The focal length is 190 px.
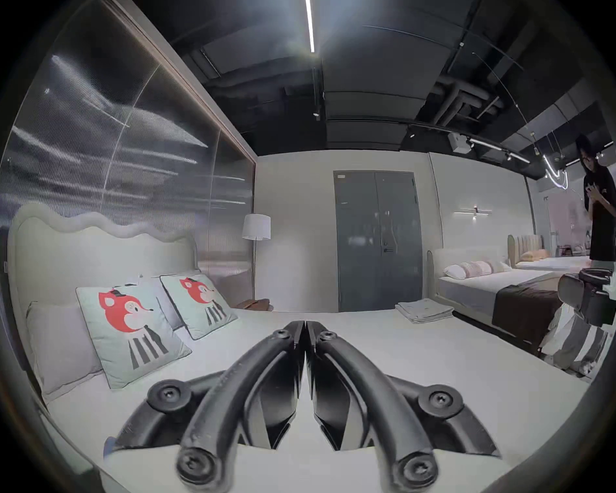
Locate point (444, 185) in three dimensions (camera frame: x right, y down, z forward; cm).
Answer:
(251.2, -113.2, 269.1)

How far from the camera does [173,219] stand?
1.250 meters

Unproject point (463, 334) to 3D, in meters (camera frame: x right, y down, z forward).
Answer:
(0.757, 0.435, 0.622)

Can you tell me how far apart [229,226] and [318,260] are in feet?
4.645

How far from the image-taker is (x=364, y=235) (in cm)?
283.7

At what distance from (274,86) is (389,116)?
6.036ft

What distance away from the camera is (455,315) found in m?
1.869

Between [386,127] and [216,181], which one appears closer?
[216,181]

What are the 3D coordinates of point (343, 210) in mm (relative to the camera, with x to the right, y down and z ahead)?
(576, -582, 2892)

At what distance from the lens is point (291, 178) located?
3017 mm

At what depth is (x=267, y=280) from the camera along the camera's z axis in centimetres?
293.3

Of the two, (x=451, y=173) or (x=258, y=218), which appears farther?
(x=451, y=173)

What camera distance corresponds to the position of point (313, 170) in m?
2.983

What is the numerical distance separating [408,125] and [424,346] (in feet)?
9.308

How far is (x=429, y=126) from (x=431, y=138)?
3.525ft

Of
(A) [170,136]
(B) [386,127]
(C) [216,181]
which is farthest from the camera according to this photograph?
(B) [386,127]

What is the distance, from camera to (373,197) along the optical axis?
285.2 centimetres

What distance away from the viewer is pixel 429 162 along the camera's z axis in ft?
9.069

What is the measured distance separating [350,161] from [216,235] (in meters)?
2.427

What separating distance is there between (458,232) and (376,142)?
2.184 m

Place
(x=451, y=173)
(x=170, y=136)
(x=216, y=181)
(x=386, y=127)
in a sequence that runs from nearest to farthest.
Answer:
(x=170, y=136) → (x=216, y=181) → (x=386, y=127) → (x=451, y=173)

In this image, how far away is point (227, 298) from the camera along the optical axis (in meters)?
2.071

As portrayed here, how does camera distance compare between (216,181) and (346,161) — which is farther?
(346,161)
